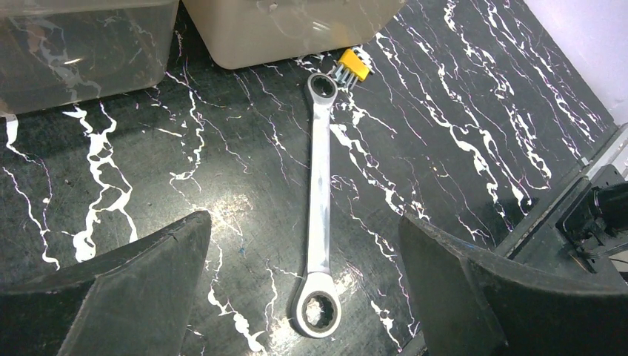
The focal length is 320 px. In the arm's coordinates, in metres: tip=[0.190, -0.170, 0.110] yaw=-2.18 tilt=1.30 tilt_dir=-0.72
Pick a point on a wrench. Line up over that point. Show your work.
Wrench: pixel (320, 201)
Spot straight below the gripper: (251, 254)
Error right in the picture ≈ 0.053 m
Error up in the picture ≈ 0.047 m
Picture right, in the arm's axes = (cos(yaw), sin(yaw)) = (cos(-2.18), sin(-2.18)) = (-0.572, -0.820)
Picture up, in the arm's axes = (-sin(yaw), cos(yaw)) = (0.820, -0.572)
Move = error right × picture right + error up × picture up = 0.053 × (-0.572, -0.820) + 0.047 × (0.820, -0.572) = (0.008, -0.070) m
Goal = tip + move = (0.190, -0.170) + (0.008, -0.070) = (0.198, -0.240) m
Length of the move = √(0.008² + (-0.070)²) = 0.070 m
Already lined up (within 0.02 m)? 0.070 ≥ 0.02, so no
